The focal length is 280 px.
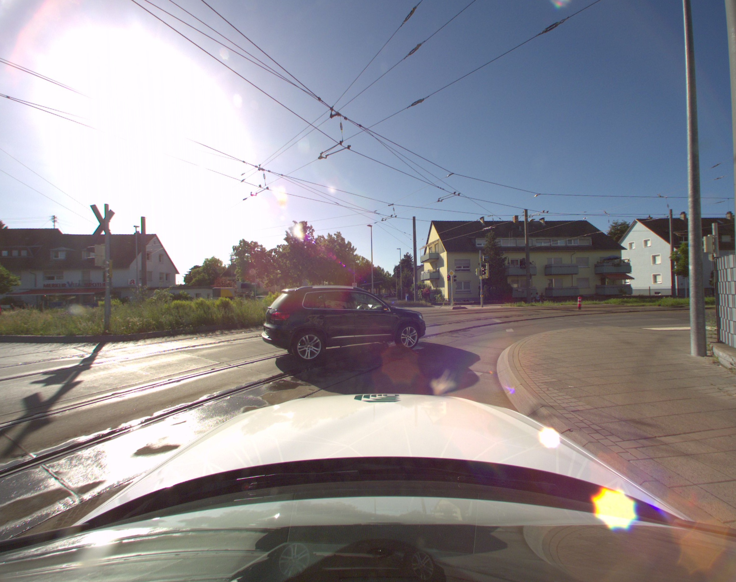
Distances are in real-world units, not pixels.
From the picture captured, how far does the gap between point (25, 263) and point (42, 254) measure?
188 centimetres

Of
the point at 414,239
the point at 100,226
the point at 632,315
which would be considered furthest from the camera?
the point at 414,239

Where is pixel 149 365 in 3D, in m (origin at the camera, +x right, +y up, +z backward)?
(-4.91, -1.65, -6.06)

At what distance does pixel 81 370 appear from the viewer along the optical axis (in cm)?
564

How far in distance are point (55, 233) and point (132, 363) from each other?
176 ft

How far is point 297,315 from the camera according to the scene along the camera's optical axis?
19.5 ft

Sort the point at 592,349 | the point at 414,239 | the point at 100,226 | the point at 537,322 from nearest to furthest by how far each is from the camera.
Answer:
the point at 592,349 < the point at 100,226 < the point at 537,322 < the point at 414,239

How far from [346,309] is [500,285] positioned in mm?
28352

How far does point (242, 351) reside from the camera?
23.6 feet

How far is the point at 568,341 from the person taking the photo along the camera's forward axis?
676 centimetres

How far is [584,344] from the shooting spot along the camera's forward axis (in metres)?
6.29

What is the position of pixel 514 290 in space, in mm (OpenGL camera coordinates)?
(17749, -136, -34618)

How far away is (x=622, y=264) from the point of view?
35.7 metres

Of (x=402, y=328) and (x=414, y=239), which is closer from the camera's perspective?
(x=402, y=328)

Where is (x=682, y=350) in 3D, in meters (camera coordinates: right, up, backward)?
(5.99, -1.16, -5.33)

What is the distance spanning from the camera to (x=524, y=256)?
119ft

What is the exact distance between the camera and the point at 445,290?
3649 centimetres

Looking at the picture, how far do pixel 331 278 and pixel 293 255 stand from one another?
49.3 feet

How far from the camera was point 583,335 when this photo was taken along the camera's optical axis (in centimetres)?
749

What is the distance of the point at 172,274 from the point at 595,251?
62.5m

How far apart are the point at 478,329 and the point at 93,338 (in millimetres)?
12979

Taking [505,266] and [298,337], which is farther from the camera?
[505,266]

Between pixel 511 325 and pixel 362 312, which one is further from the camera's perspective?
pixel 511 325
